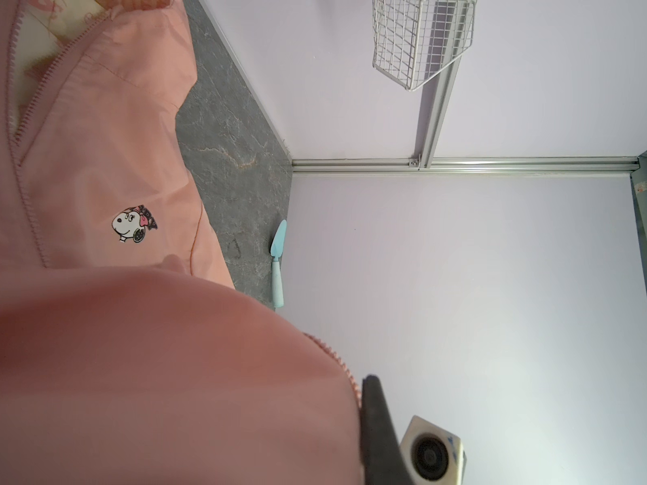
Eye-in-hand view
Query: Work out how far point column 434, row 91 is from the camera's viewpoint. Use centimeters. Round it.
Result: 54 centimeters
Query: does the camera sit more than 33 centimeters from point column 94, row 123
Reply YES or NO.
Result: NO
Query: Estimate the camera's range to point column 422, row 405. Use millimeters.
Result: 657 millimeters
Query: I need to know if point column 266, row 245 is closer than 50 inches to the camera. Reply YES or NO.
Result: YES
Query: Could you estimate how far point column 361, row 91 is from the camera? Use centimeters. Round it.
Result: 58 centimeters
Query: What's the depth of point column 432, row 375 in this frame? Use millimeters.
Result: 664 millimeters
